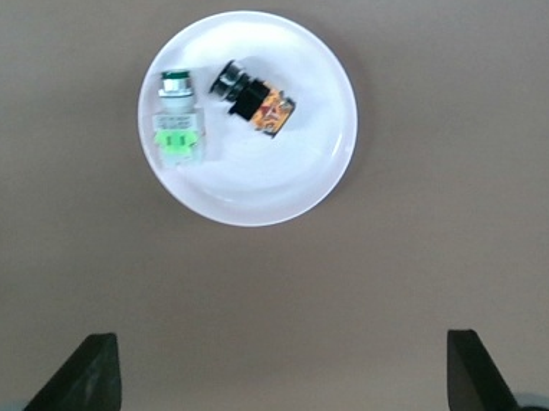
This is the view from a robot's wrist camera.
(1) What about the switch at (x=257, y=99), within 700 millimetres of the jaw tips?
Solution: yep
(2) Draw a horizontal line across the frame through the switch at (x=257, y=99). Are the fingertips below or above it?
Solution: below
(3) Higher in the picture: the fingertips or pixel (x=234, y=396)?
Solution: the fingertips
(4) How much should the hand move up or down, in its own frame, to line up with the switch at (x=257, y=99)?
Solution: 57 millimetres up
